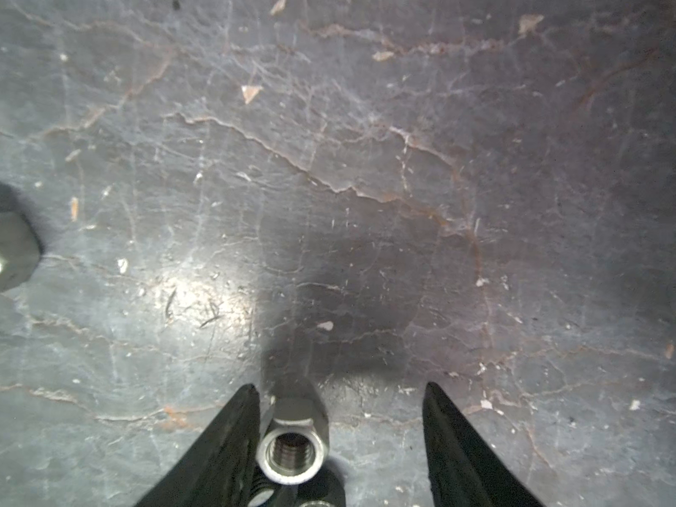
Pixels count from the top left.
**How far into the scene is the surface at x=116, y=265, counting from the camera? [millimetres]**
It's 96 mm away.

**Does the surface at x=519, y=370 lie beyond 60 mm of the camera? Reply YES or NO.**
YES.

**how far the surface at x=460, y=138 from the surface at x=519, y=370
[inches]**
Straight line: 3.4 in.

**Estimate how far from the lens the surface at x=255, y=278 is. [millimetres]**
99 mm.

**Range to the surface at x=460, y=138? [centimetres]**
The surface at x=460, y=138 sits about 9.1 cm away.

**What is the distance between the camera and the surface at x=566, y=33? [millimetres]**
86 mm from the camera.

